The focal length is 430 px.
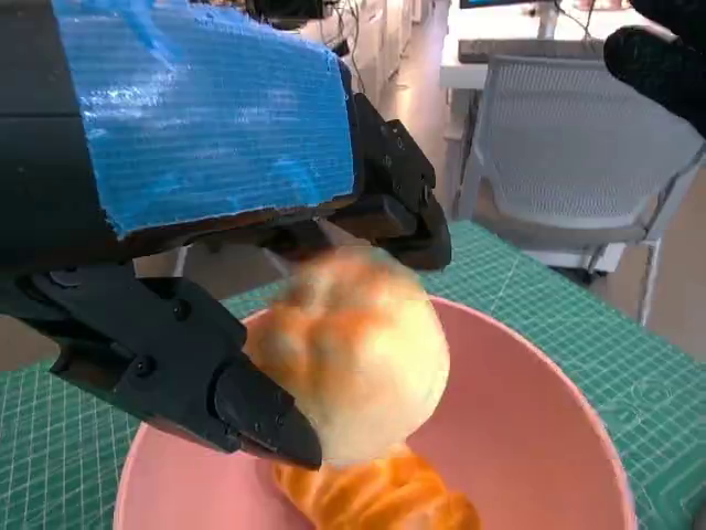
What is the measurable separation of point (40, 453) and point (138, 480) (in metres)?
0.17

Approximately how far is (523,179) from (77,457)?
3.082 feet

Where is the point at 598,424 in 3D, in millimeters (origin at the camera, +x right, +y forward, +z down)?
(104, 181, 66)

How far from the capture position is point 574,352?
1.107ft

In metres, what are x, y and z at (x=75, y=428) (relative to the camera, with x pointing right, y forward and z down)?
(-0.190, 0.296, 0.111)

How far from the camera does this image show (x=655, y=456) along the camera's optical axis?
0.868 ft

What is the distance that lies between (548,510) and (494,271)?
0.27m

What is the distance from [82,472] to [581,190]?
1011 mm

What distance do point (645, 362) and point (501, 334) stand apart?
177 mm

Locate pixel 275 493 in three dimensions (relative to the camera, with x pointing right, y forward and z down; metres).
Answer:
(-0.040, 0.225, 0.118)

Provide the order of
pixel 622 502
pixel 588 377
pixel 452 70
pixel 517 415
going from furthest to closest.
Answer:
pixel 452 70, pixel 588 377, pixel 517 415, pixel 622 502

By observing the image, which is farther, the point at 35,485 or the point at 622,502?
the point at 35,485

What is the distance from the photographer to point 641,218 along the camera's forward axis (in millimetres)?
1027

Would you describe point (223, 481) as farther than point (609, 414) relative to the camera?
No

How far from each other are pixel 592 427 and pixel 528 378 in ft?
0.13

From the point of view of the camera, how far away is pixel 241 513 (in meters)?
0.21

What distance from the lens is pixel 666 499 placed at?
0.24m

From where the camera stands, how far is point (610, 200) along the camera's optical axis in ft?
3.15

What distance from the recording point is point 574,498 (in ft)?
0.59

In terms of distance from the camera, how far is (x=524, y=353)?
219 mm

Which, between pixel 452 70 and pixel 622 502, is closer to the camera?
pixel 622 502

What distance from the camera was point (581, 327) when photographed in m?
0.36

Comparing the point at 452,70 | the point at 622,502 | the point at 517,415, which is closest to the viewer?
the point at 622,502
